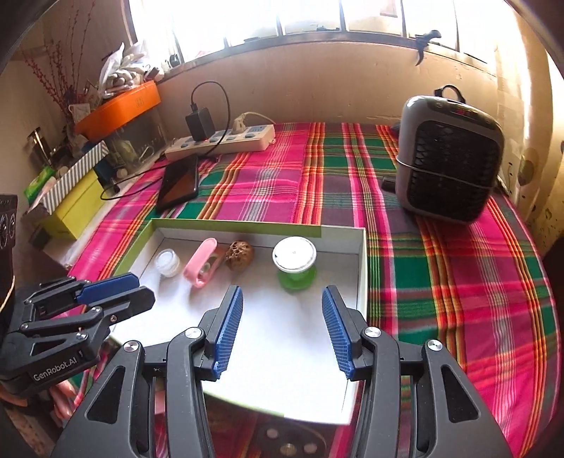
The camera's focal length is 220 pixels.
Which is nearer the left edge of the frame, the green-and-white spool or the dark phone?
1. the green-and-white spool 2. the dark phone
Answer: 2. the dark phone
If the dark phone were slid sideways to the farther side edge of the photo, which edge would it reach, left or right?
1. right 2. left
Answer: 1. right
If the pink clip tows the green-and-white spool behind it, which way is the pair heading in the image, right or left?
1. right 2. left
Answer: 2. left
Does the dark phone miss out on being the more distant of it and the green-and-white spool from the lens?
1. no 2. yes
Answer: 1. no
